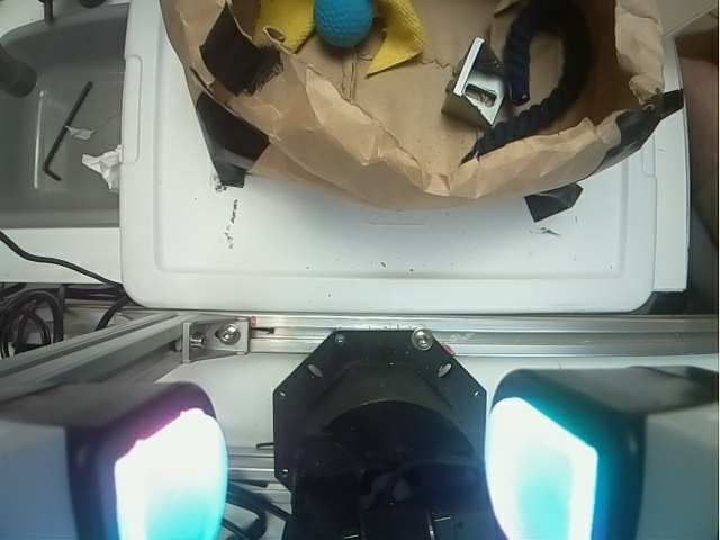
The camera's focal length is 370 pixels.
I'd like the distance from the camera to the aluminium rail near 473,335. In centimetres, please.
Answer: ~28.7 centimeters.
the camera and the spot at 615,348 less than 40 centimeters apart?
Answer: Yes.
Please tell me the depth of the spot at 586,74 as seen from the camera. In centimetres, please.
Answer: ~25.7 centimeters.
Based on this photo, what's the distance between the spot at 591,339 and the aluminium rail near 473,335 (centimetres)?
Answer: ~9.6 centimeters.
Depth to the spot at 461,69, please. In centimetres, please.
Answer: ~25.3 centimeters.
Please tell me the depth of the spot at 591,339 as seen from the camera. In centimetres, please.
Answer: ~28.5 centimeters.
